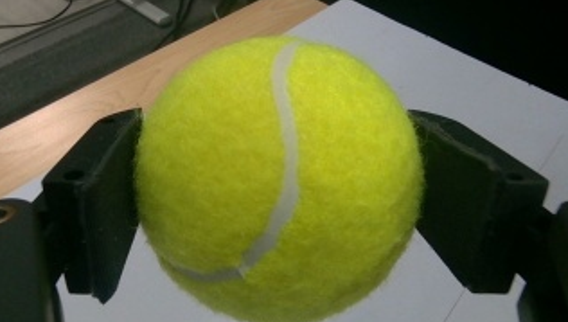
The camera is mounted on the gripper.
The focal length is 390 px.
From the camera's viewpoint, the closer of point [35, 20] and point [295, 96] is point [295, 96].
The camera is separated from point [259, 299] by 8.5 cm.
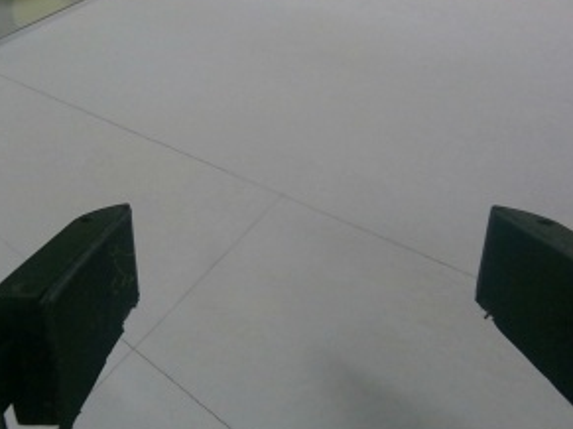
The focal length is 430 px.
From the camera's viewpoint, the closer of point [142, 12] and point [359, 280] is point [359, 280].
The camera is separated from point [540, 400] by 13.4 cm.
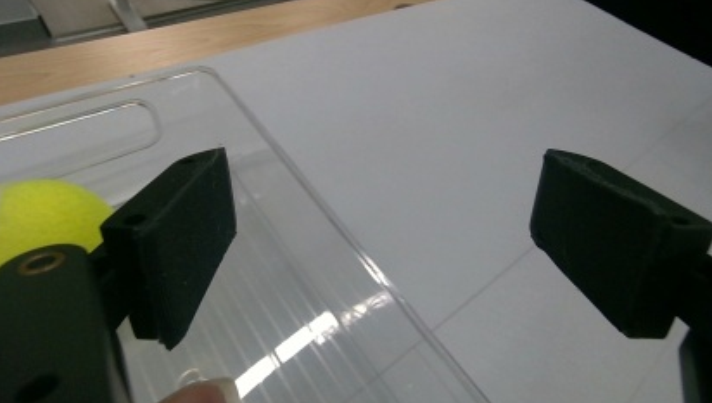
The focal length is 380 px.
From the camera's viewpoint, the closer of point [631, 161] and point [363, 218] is point [363, 218].
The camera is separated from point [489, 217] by 26.6 cm.
